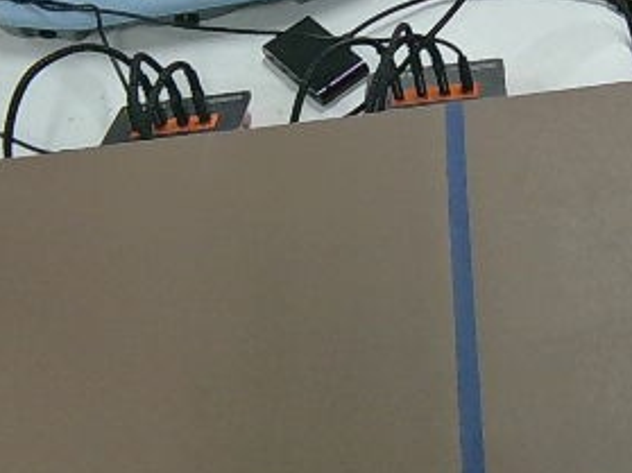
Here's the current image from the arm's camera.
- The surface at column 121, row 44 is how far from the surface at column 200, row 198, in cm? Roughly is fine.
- 27 centimeters.
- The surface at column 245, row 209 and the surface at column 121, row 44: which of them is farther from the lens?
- The surface at column 121, row 44.
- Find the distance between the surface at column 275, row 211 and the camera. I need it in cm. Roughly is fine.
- 55 centimeters.
